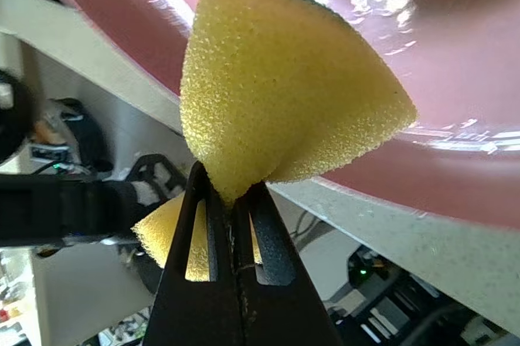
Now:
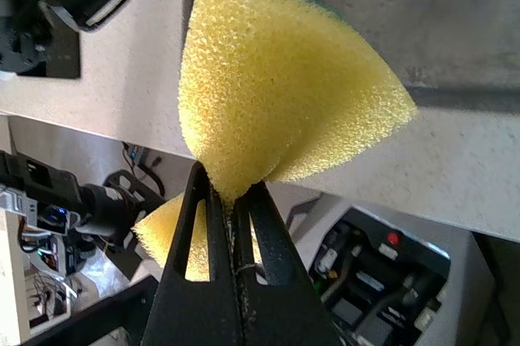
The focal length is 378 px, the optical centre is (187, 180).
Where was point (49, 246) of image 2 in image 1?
[67, 162]
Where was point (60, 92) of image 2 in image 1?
[79, 31]
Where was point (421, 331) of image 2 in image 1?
out of view
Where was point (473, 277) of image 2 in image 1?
out of view
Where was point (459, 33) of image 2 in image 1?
out of view
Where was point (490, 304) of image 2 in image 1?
out of view
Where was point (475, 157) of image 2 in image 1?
out of view
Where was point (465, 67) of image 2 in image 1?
out of view
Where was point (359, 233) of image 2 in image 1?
hidden
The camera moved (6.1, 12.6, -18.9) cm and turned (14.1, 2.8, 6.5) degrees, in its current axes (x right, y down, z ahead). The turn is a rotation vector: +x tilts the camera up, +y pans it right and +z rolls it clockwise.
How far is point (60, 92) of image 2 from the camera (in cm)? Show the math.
Match in image 1: (79, 31)
Lens distortion: small
Without the rotation = (79, 31) rotated by (-14.1, -2.8, -6.5) degrees = (55, 142)
Shift in y = 142 - 92 = 50 px
Pixels from centre = 142 - 180 = -38 px
Depth = (focal length * move down - pixels from centre * move ahead) / shift = (378 * 12.6 - (-38) * (-18.9)) / 50 = (4762.8 - 718.2) / 50 = 4044.6 / 50 = 80.9 cm
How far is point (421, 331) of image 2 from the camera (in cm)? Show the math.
Match in image 1: out of view, so can't triangulate
Depth: about 97.7 cm
